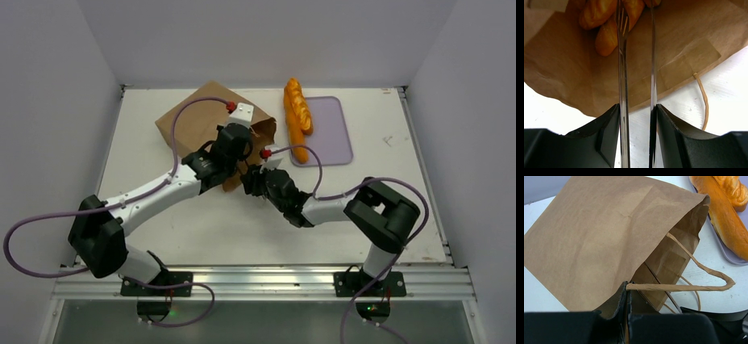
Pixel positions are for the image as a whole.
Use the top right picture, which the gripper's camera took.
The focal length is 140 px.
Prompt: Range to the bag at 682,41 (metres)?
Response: Approx. 0.222 metres.

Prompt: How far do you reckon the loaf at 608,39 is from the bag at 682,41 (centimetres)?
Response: Approx. 12.2 centimetres.

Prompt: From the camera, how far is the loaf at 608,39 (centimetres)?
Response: Approx. 23.5 centimetres.

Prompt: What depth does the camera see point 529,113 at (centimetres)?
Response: Approx. 31.1 centimetres.

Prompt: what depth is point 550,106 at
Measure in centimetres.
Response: Approx. 29.7 centimetres.

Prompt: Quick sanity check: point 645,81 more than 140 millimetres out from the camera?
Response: Yes.

